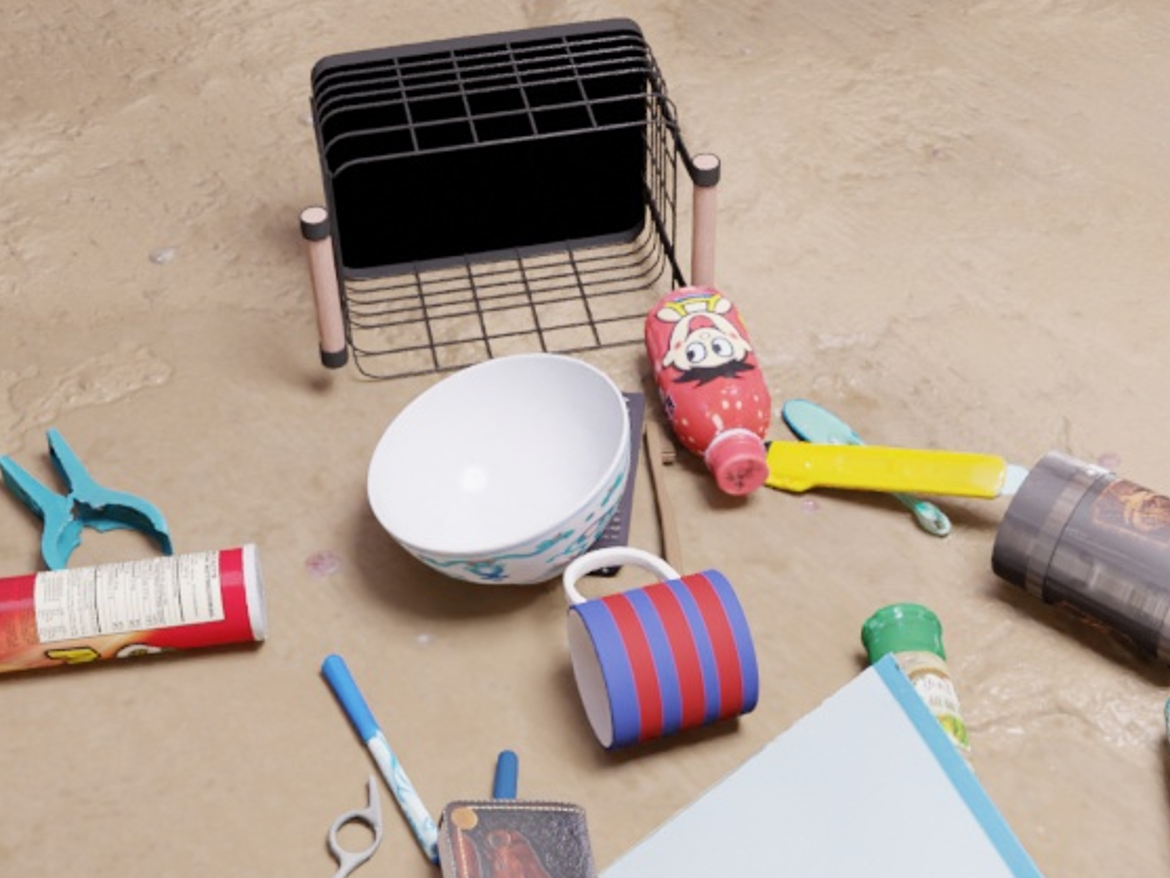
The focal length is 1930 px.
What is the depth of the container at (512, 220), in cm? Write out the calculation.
Edges: (300, 212), (714, 212)
Physical size across the line of sight ≈ 25.0 cm
Size in the image = 714 − 300 = 414 px
Distance from the camera = focal length × physical size ÷ size in the image = 1930 × 25.0 ÷ 414 = 116.5 cm
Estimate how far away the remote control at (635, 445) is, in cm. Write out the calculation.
Edges: (643, 395), (608, 548)
Physical size across the line of sight ≈ 9.0 cm
Size in the image = √((643 − 608)² + (548 − 395)²) = 157 px
Distance from the camera = focal length × physical size ÷ size in the image = 1930 × 9.0 ÷ 157 = 110.6 cm
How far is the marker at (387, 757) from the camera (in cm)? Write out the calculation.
Edges: (326, 657), (439, 856)
Physical size across the line of sight ≈ 11.5 cm
Size in the image = √((439 − 326)² + (856 − 657)²) = 229 px
Distance from the camera = focal length × physical size ÷ size in the image = 1930 × 11.5 ÷ 229 = 96.9 cm
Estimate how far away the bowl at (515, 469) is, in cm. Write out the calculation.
Edges: (367, 469), (631, 469)
Physical size across the line of sight ≈ 14.2 cm
Size in the image = 631 − 367 = 264 px
Distance from the camera = focal length × physical size ÷ size in the image = 1930 × 14.2 ÷ 264 = 103.8 cm
